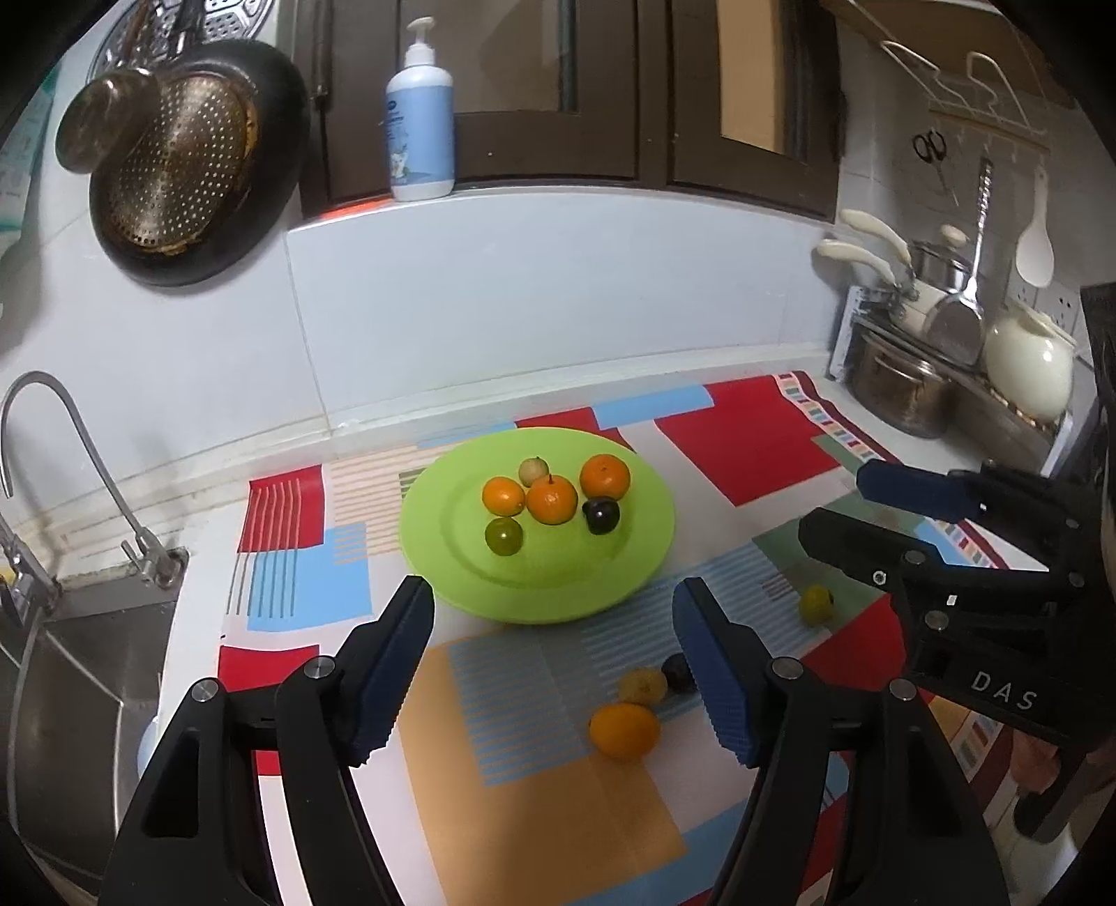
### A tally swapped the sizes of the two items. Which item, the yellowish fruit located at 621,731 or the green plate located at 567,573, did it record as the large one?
the yellowish fruit

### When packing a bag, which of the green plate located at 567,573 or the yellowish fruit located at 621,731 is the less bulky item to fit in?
the yellowish fruit

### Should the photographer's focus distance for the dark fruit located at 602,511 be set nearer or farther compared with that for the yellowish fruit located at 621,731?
farther

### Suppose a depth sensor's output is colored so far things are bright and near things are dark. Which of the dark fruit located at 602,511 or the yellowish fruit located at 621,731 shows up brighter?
the dark fruit

